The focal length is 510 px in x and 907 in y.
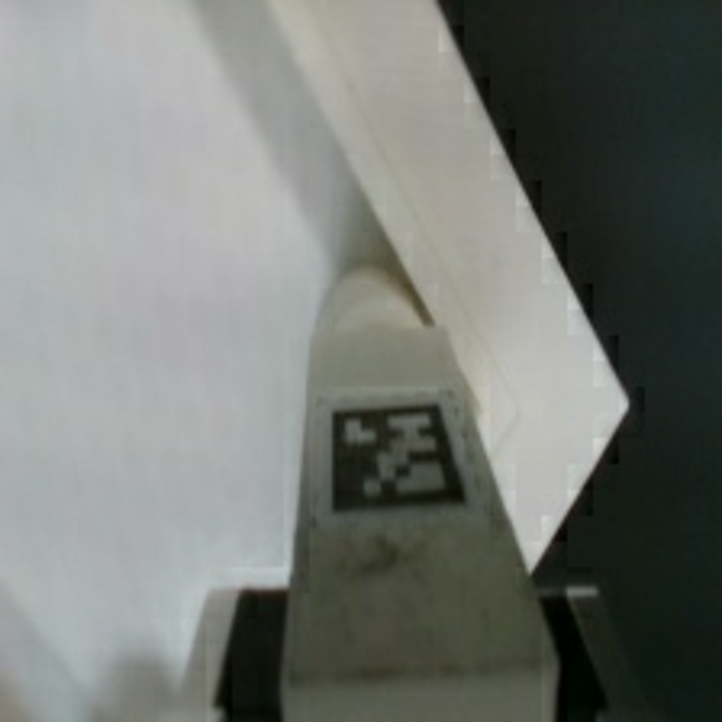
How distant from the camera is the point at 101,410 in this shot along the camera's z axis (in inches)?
5.76

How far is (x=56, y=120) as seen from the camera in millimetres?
135

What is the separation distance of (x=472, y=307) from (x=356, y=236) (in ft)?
0.12

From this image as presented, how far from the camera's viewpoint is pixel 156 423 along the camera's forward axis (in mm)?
148

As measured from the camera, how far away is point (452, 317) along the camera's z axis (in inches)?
4.77

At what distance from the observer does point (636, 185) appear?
14.9cm

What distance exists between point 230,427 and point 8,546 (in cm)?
6.9

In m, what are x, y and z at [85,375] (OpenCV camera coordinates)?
(-0.079, 0.003, 0.145)

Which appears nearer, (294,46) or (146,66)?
(294,46)

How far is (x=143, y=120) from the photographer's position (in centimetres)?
13.6

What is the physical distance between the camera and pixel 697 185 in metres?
0.15

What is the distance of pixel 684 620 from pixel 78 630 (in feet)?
0.64

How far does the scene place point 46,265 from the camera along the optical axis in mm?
140

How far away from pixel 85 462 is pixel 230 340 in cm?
4.7

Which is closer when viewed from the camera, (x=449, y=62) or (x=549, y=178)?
(x=449, y=62)

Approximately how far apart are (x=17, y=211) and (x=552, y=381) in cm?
14.2

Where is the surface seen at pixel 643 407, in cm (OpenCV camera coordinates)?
(8.5, 0.9, 15.7)

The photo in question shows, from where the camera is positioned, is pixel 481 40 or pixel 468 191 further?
pixel 481 40

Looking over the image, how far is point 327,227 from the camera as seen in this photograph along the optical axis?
14.3cm

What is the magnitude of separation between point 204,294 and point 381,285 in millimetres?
51

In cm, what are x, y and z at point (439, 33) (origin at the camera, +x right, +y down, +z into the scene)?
(1.6, -4.0, 11.2)
